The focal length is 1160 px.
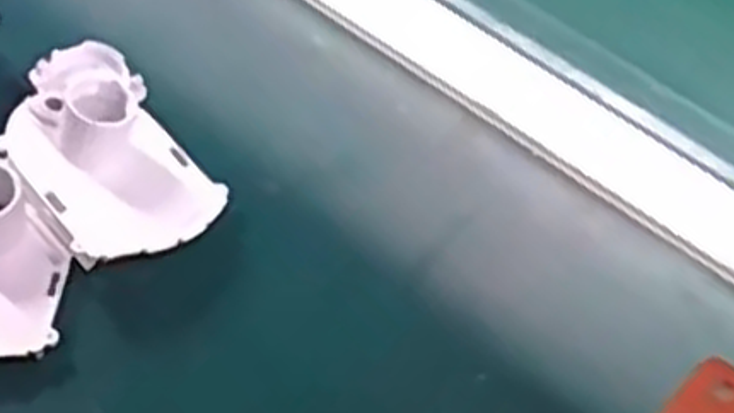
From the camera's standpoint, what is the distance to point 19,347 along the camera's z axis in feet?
1.298

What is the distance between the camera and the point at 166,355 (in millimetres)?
411

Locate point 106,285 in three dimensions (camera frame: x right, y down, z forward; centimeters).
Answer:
(-9.5, 2.9, 41.6)

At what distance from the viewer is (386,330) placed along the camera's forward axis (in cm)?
43.0

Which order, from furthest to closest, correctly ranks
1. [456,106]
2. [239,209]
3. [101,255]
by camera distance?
[456,106] → [239,209] → [101,255]

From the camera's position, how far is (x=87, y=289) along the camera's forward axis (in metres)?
0.414

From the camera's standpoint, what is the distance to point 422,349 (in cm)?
43.0

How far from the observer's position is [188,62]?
0.497m

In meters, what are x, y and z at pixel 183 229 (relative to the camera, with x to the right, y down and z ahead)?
(-0.068, 0.008, 0.427)

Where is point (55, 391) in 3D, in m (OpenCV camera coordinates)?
(-0.109, 0.065, 0.398)

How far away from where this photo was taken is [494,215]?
46.6 cm

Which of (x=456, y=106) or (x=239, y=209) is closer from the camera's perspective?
(x=239, y=209)

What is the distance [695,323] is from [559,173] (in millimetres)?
81

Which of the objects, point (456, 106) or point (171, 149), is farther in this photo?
point (456, 106)

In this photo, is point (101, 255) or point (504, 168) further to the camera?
point (504, 168)

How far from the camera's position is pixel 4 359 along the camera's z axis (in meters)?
0.392

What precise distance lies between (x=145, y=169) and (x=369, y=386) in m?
0.118

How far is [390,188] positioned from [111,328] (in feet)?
0.412

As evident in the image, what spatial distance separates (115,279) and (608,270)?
19.3cm

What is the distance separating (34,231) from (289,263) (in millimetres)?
96

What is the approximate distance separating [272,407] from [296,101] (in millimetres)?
138

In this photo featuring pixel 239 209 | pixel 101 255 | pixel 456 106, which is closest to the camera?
pixel 101 255

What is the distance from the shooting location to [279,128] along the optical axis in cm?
47.5
